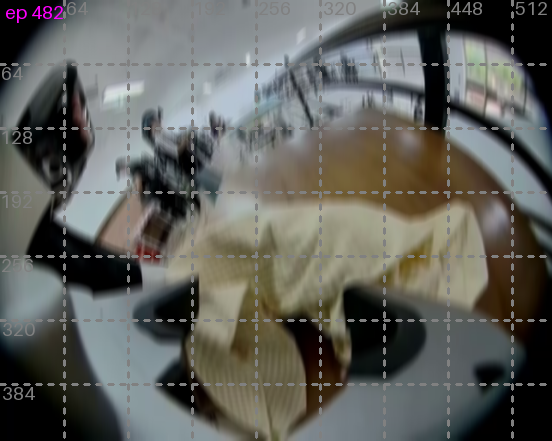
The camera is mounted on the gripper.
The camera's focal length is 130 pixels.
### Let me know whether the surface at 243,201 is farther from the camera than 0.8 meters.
No

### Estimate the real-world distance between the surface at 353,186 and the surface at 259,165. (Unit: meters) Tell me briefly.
The surface at 259,165 lies at a distance from the surface at 353,186 of about 0.277 meters.

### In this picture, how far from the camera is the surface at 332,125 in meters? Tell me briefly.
The surface at 332,125 is at a depth of 0.307 meters.

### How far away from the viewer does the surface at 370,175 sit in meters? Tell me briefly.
The z-distance from the camera to the surface at 370,175 is 0.171 meters.

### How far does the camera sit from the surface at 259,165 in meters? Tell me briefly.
The camera sees the surface at 259,165 at a depth of 0.374 meters.

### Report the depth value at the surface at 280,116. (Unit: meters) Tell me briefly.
In camera coordinates, the surface at 280,116 has a depth of 2.245 meters.

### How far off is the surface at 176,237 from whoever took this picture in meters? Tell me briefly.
The distance from the camera to the surface at 176,237 is 2.555 meters.

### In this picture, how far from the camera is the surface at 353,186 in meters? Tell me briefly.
The surface at 353,186 sits 0.178 meters from the camera.

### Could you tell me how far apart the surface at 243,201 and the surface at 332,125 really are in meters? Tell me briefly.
The straight-line distance between the surface at 243,201 and the surface at 332,125 is 0.336 meters.

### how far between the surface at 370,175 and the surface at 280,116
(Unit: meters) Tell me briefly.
Measured in 3D, the distance from the surface at 370,175 to the surface at 280,116 is 2.916 meters.

